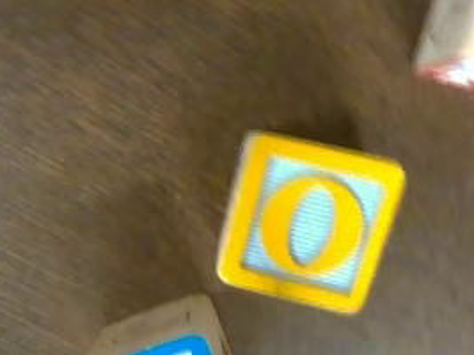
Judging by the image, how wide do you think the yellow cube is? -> Approximately 3.1 centimetres
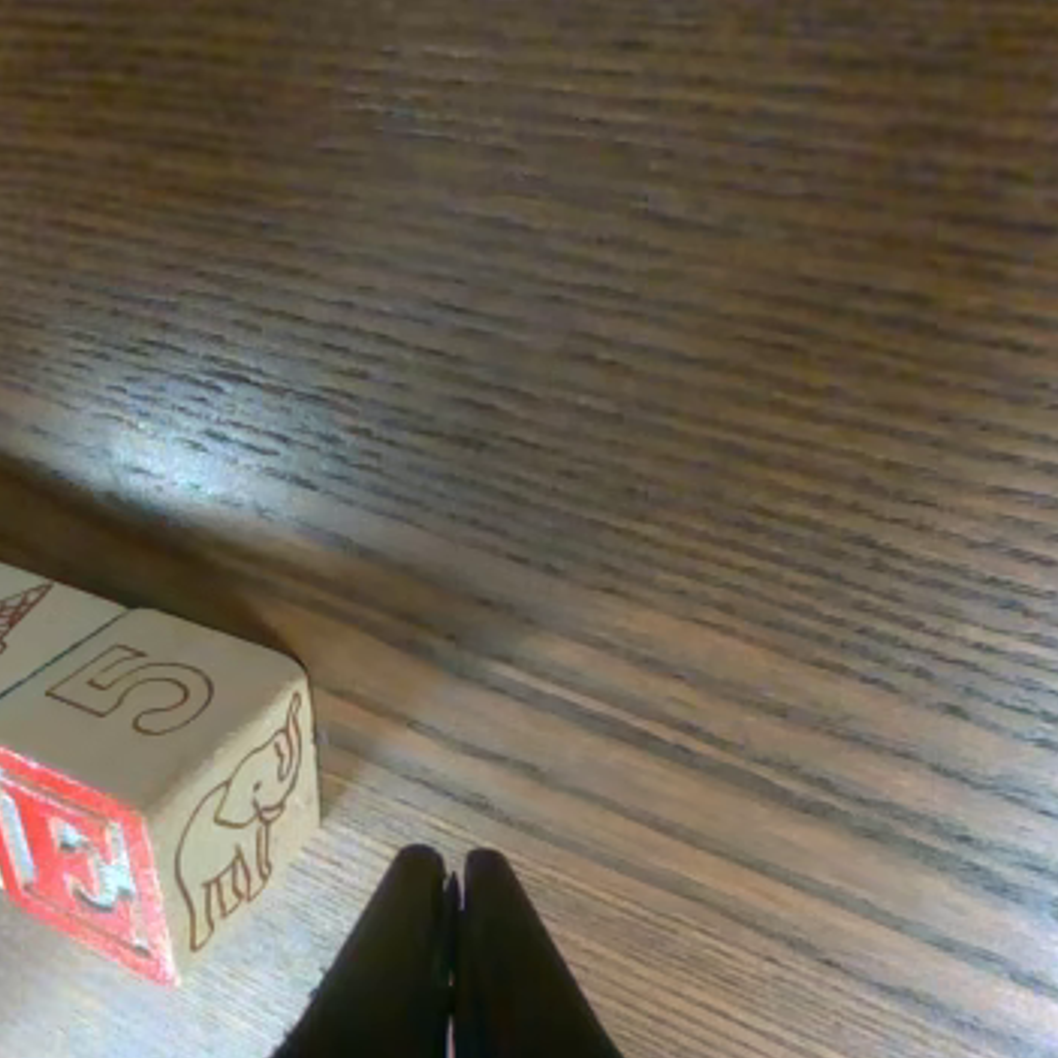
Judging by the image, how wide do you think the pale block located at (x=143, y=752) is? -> Approximately 4.7 centimetres
